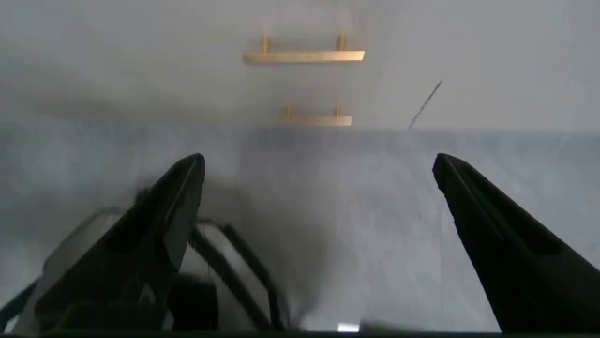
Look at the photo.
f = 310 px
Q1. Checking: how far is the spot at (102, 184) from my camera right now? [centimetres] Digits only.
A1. 77

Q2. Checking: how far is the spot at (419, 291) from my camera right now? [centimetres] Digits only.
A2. 68

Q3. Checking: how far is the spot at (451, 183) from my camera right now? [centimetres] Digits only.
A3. 11

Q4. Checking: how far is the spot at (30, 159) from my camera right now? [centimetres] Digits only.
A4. 80

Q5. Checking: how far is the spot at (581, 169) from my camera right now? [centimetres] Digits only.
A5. 66

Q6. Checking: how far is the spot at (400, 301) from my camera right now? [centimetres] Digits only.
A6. 68

